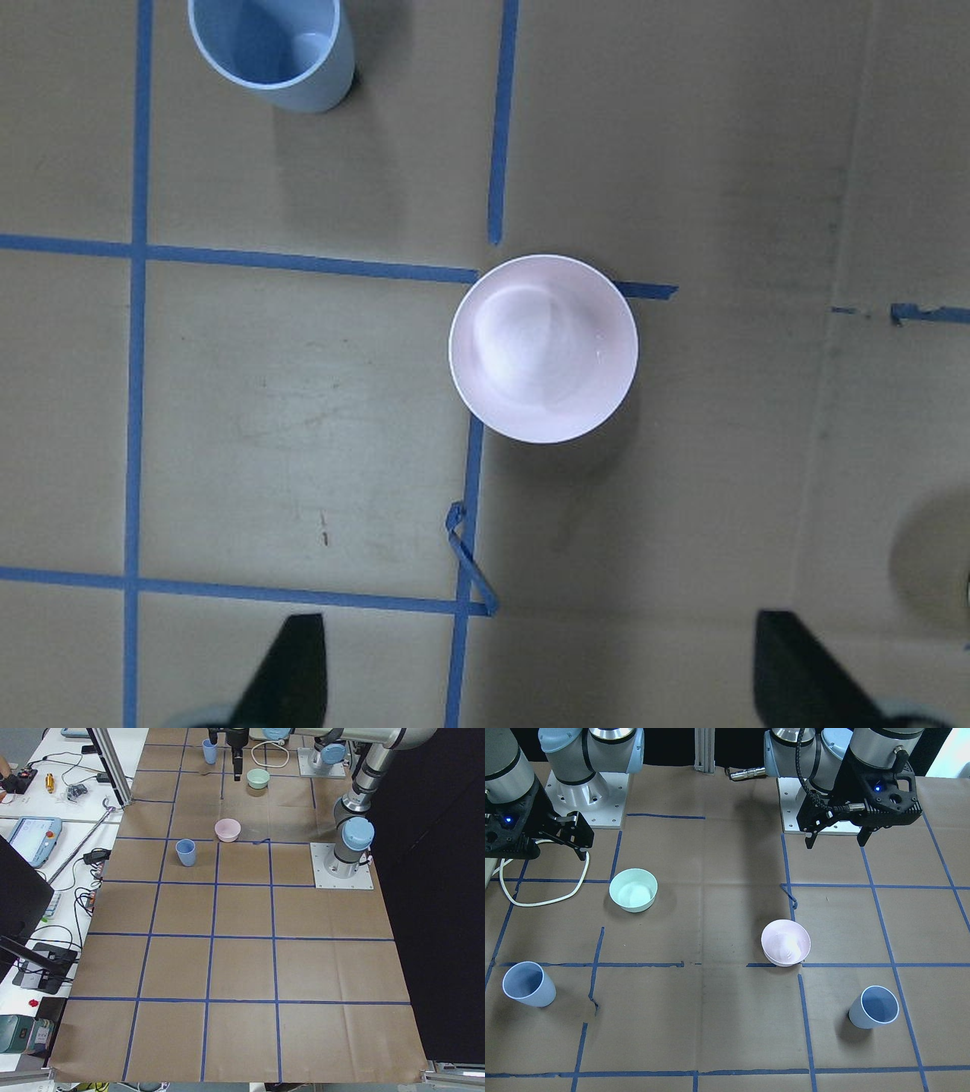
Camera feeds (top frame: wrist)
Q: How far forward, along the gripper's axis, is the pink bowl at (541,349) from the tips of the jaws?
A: Looks like 328mm.
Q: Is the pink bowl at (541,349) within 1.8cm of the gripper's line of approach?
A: No
